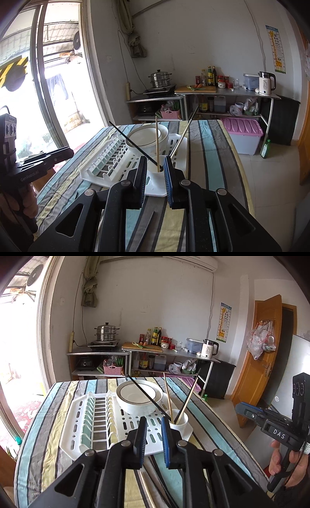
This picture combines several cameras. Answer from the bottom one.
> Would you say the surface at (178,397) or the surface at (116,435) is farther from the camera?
That would be the surface at (178,397).
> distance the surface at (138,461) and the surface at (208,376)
Looks like 157.5 cm.
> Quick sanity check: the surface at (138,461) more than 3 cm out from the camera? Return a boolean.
True
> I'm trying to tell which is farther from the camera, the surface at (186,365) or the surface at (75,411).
The surface at (186,365).
